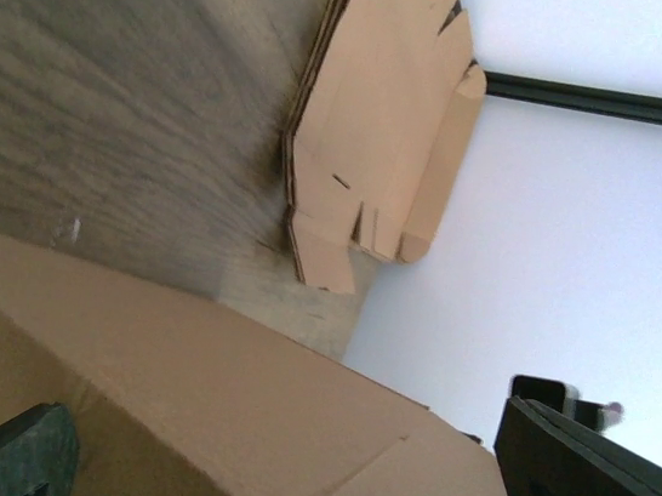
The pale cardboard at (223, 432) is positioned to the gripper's left.
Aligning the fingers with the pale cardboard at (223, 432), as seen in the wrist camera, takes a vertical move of 0.9 centimeters down.
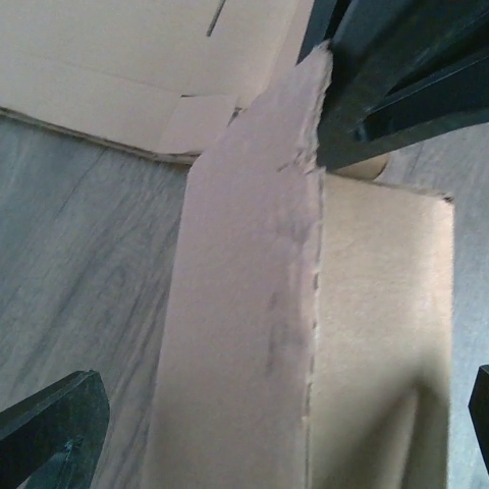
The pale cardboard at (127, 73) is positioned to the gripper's left.
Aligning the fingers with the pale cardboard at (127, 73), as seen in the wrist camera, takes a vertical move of 6.4 centimeters up.
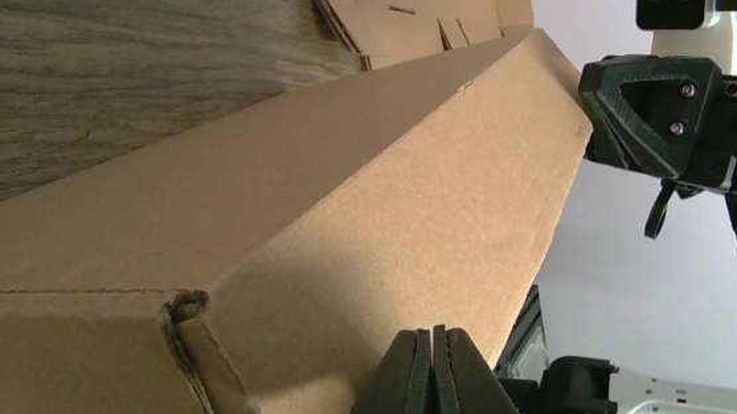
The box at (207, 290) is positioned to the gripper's left.
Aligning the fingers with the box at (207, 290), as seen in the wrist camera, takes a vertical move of 2.1 centimeters up.
